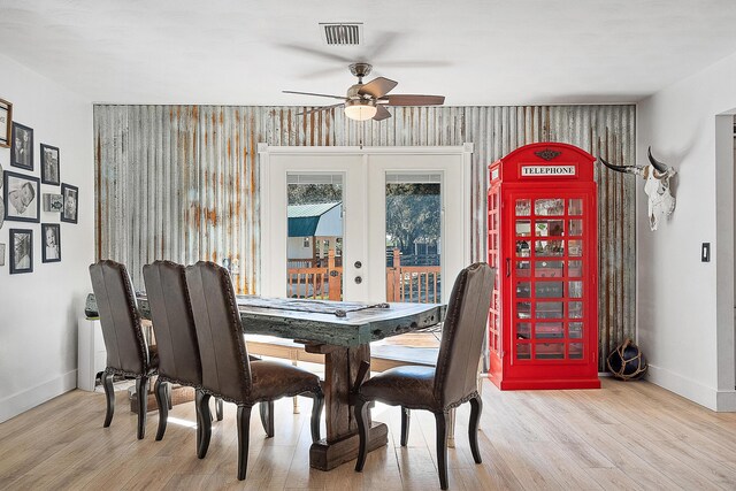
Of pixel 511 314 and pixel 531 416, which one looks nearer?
pixel 531 416

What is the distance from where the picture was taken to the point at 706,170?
14.7 feet

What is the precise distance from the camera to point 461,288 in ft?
9.64

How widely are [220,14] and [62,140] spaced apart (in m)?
2.32

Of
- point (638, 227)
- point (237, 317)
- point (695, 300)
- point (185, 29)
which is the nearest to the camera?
point (237, 317)

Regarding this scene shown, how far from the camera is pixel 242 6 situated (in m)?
3.31

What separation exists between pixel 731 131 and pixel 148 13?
4.03 m

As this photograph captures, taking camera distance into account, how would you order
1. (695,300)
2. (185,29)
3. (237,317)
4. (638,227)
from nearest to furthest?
(237,317)
(185,29)
(695,300)
(638,227)

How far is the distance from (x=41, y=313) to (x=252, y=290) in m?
1.74

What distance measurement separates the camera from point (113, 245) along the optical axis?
556cm

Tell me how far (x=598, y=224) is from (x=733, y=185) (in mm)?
1256

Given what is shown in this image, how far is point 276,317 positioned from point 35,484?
1.42 metres

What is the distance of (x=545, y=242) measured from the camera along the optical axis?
4980 millimetres

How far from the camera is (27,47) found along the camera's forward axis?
3.98m

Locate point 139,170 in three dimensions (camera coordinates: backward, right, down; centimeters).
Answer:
(-557, -211, -69)

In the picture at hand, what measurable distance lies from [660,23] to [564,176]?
1592 millimetres

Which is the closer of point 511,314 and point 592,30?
point 592,30

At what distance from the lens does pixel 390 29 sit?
3648mm

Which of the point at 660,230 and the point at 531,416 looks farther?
the point at 660,230

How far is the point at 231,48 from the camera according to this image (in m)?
4.02

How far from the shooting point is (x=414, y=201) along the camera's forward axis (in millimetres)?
5609

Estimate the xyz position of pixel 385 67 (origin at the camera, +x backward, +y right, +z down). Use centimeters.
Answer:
(-445, 13, -131)

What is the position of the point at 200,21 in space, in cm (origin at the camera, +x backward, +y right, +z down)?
(-351, -97, -130)
